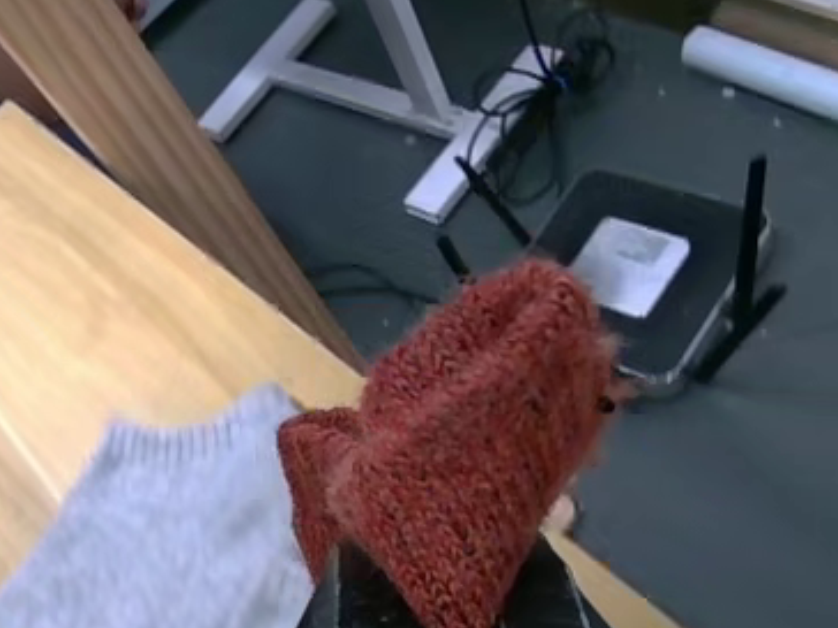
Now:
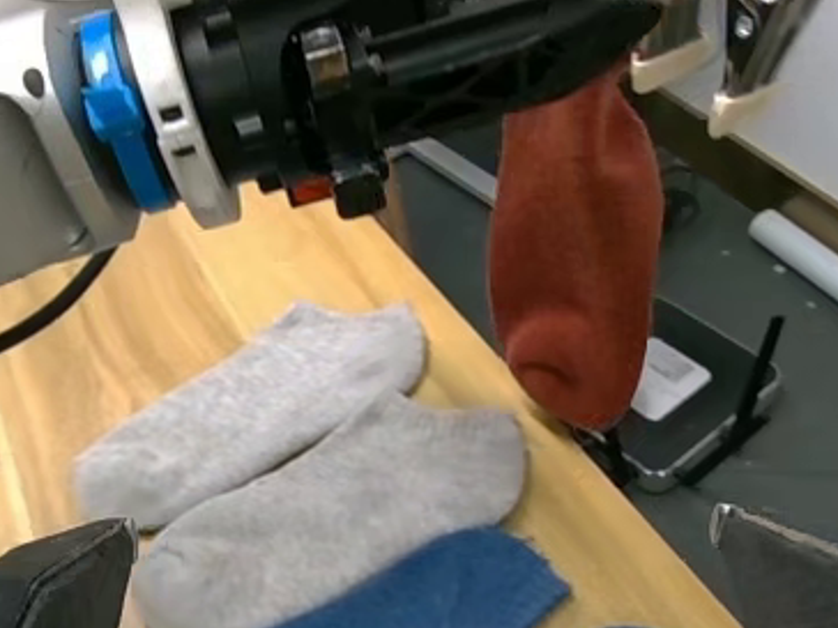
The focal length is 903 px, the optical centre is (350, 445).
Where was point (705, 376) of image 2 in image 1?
[684, 247]
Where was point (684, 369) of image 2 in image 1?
[658, 245]
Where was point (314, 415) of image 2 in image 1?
[177, 625]
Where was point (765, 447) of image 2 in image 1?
[776, 308]
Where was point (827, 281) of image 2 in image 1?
[789, 91]
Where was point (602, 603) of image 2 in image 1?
out of view
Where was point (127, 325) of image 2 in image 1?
out of view
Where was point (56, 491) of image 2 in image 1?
out of view
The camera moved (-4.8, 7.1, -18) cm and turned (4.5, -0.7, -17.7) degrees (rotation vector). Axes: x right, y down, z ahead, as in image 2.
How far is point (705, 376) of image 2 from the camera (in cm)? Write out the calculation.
In image 1: (684, 247)
Lens distortion: small
With the camera's turn undone = (684, 247) rotated by (-4.5, 0.7, 17.7) degrees = (727, 430)
Shift in y = 430 - 376 = 54 px
Pixels from centre = 430 - 445 = -15 px
Depth = (focal length * move down - pixels from centre * move ahead) / shift = (903 * 7.1 - (-15) * (-18)) / 54 = (6411.3 - 270) / 54 = 6141.3 / 54 = 113.7 cm
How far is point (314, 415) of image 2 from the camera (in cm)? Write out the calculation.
In image 1: (177, 625)
Lens distortion: small
With the camera's turn undone = (177, 625) rotated by (-4.5, 0.7, 17.7) degrees = (127, 637)
Shift in y = 637 - 415 = 222 px
Pixels from centre = 637 - 445 = 192 px
Depth = (focal length * move down - pixels from centre * move ahead) / shift = (903 * 7.1 - 192 * (-18)) / 222 = (6411.3 - (-3456)) / 222 = 9867.3 / 222 = 44.4 cm
